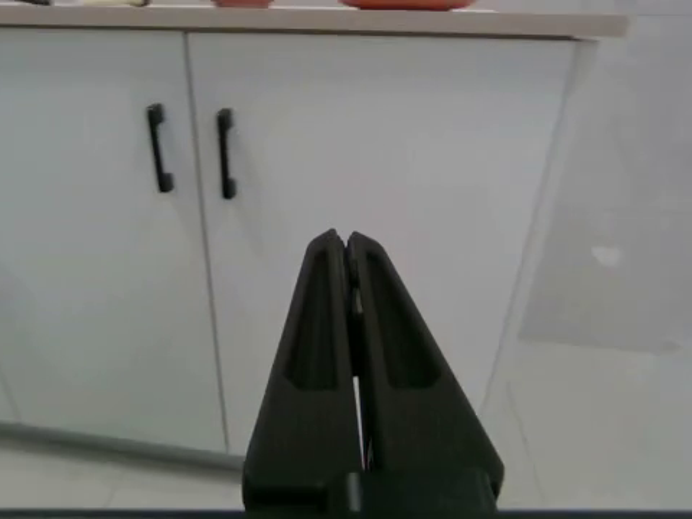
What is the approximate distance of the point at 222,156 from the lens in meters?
0.517

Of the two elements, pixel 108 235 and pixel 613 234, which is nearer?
pixel 108 235

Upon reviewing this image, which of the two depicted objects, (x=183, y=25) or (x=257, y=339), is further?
(x=257, y=339)

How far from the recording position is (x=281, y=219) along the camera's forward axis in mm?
571

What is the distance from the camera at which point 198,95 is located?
50.8cm

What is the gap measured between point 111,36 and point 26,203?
0.262 meters

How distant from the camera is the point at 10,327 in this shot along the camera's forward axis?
0.694 meters

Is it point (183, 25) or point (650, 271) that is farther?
point (650, 271)

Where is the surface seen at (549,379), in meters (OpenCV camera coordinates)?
(0.460, 0.274, 1.098)

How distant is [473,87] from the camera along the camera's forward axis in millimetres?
486

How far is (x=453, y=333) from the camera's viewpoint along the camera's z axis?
628mm

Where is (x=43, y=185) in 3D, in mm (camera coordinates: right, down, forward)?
(-389, -96, 572)

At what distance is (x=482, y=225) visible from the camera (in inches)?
21.84

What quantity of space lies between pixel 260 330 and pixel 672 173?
1.006 metres

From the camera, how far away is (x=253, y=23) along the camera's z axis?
0.457 m

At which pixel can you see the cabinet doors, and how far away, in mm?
(186, 152), 539 mm

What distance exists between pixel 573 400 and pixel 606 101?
64.9cm

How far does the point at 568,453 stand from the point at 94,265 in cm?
92.9
